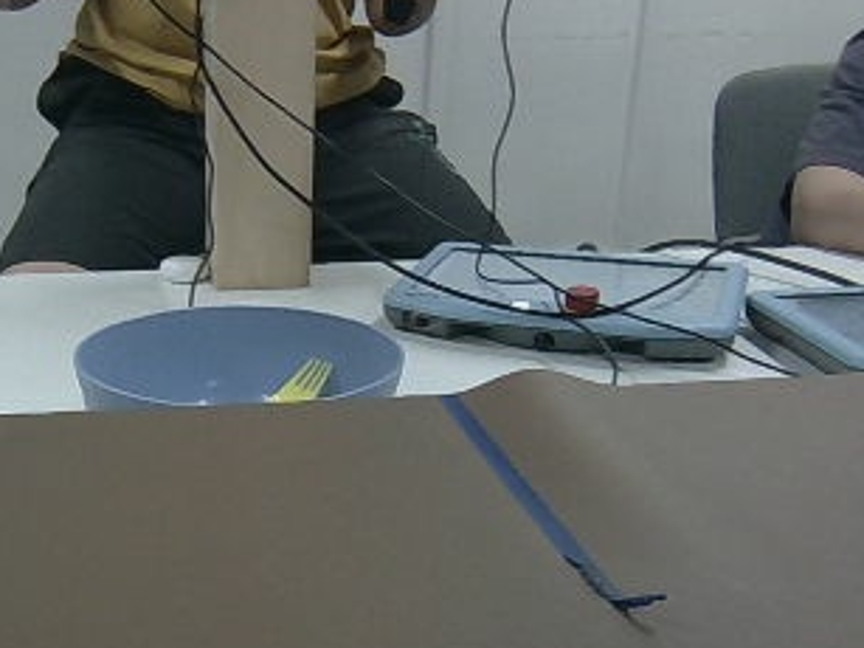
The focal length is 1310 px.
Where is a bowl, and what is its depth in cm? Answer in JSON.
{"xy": [226, 353], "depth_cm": 85.3}
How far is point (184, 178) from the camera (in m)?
1.462
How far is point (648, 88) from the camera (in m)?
2.543
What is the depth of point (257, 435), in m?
0.642
